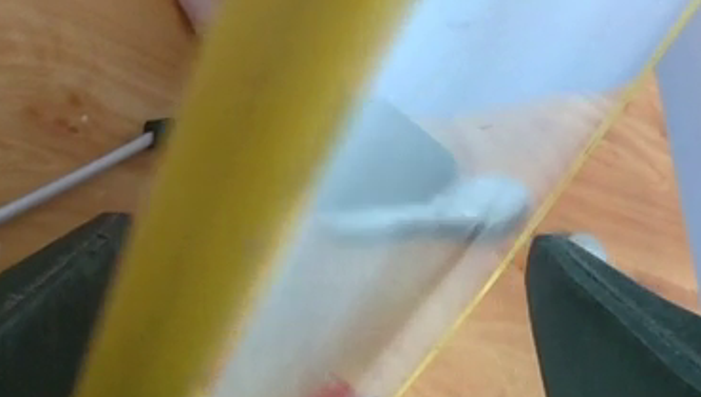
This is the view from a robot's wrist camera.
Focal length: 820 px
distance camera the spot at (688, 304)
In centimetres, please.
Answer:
78.2 cm.
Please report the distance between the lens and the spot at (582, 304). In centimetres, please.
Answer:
11.7 cm.
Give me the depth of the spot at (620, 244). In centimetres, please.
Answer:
68.1 cm.
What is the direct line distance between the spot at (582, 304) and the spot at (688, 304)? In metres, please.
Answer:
0.727 m.
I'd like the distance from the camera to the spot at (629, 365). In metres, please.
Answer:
0.100 m.
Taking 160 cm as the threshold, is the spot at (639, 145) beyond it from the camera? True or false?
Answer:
False.
